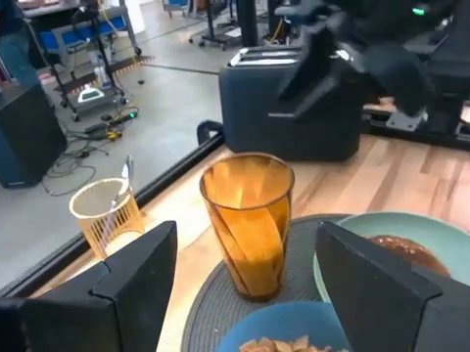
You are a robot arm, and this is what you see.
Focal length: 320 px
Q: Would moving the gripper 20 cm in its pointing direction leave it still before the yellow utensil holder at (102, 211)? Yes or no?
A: Yes
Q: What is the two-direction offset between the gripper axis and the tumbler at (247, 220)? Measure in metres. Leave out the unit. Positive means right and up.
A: [0.015, -0.074]
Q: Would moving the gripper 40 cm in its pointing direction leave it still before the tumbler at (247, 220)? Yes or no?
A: No
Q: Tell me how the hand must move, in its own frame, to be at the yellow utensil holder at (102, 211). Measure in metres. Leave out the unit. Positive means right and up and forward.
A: [-0.161, -0.124, 0.273]
